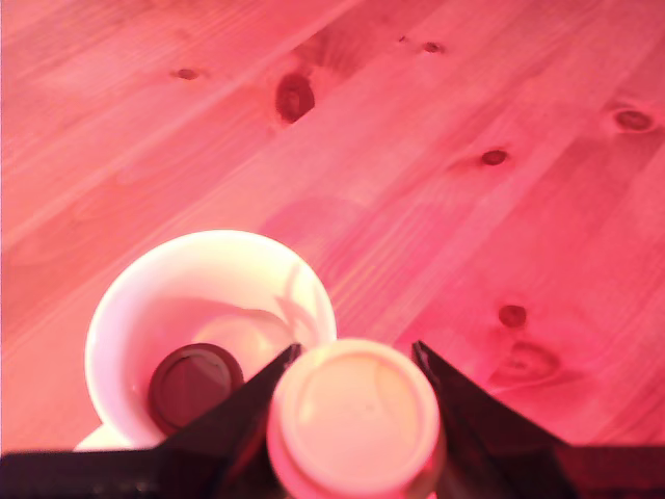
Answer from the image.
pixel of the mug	(126, 312)
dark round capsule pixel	(193, 384)
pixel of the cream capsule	(355, 421)
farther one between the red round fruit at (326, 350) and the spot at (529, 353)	No red round fruit visible
